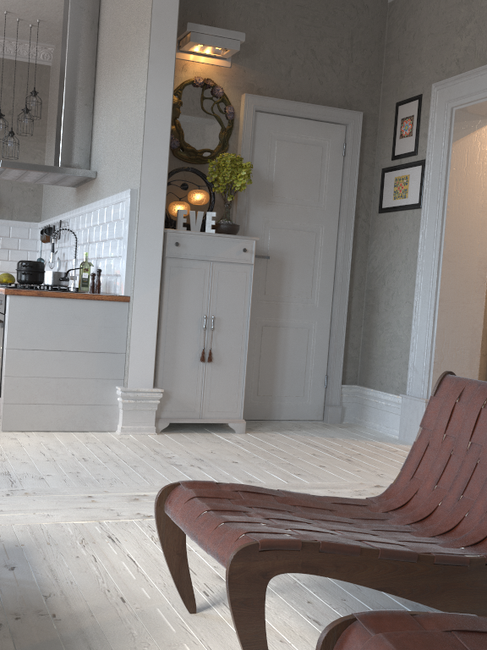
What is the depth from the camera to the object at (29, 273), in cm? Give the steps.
Edge pixels: (16, 272), (44, 272)
Real size parallel to the image plane ≈ 17.5 cm
Size in pixels = 44 - 16 = 28 px
Focal length ≈ 750 px
Depth = focal length * real size / size in pixels = 750 * 17.5 / 28 = 468.8 cm
